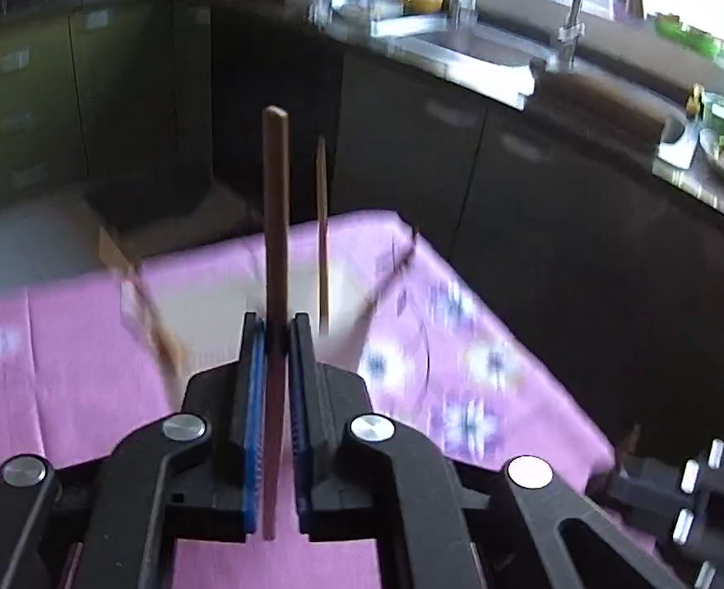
How far is pixel [408, 91] from me, looking through this camera? Roughly is fine. Say it as you would aloud.
forty-one inches
Let me know whether pixel [25, 52] is farther from the camera than 95 inches.
nope
Is pixel [610, 320] less than 90 inches from the camera?
yep
Tell me the distance from the viewpoint to pixel [646, 515]. Roughly is fine. Say it as you would aloud.
seven inches
Answer this for the image: pixel [410, 158] closer to the camera than pixel [34, 478]?
nope
